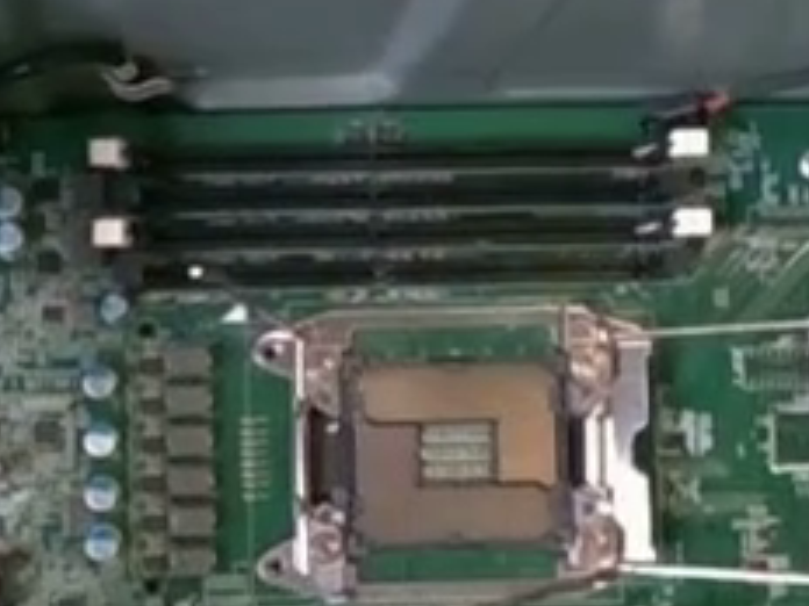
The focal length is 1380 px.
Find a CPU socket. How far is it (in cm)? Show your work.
Pixel: (469, 471)
Opposite edges: (296, 457), (634, 451)
Span in the image = sqrt((634 - 296)^2 + (457 - 451)^2) = 338 px
Real span: about 8.6 cm
Distance = focal length * real span / span in the image = 1380 * 8.6 / 338 = 35.1 cm
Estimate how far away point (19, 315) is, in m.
0.36
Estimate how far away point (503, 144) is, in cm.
36.2
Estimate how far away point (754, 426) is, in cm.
36.2
